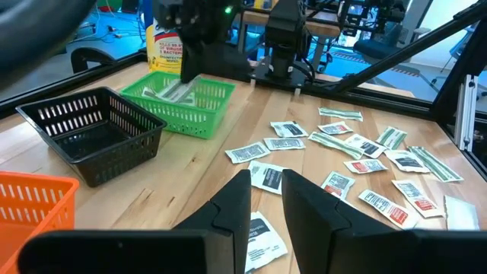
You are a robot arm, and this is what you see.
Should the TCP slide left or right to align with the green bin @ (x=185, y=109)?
Left, that's it.
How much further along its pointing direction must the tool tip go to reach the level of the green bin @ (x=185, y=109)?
25 centimetres.
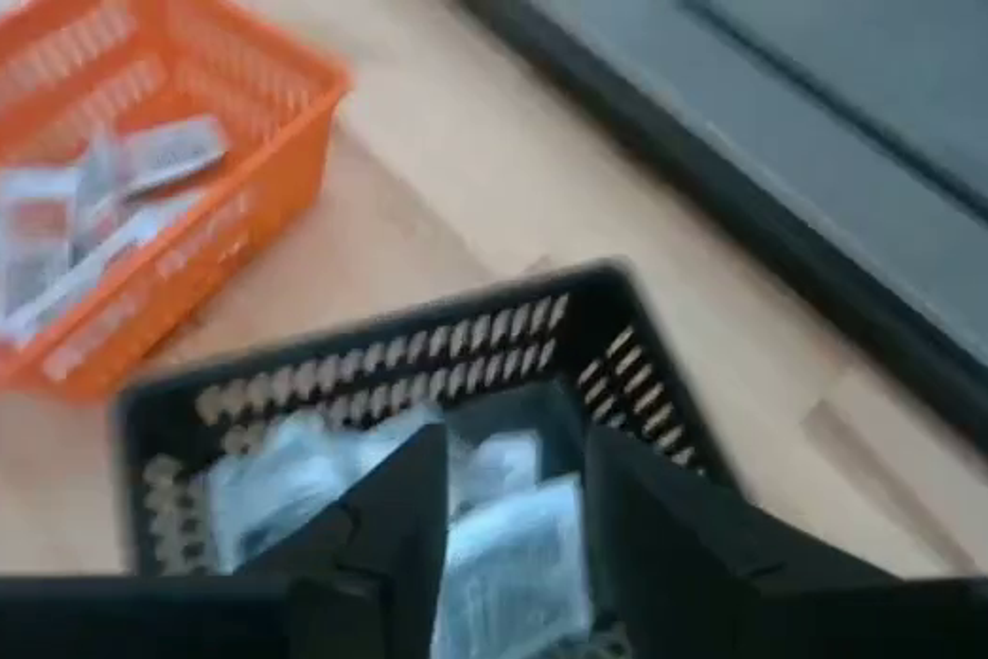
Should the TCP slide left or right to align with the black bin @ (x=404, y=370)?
Left, that's it.
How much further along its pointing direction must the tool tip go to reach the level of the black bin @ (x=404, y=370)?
9 centimetres.
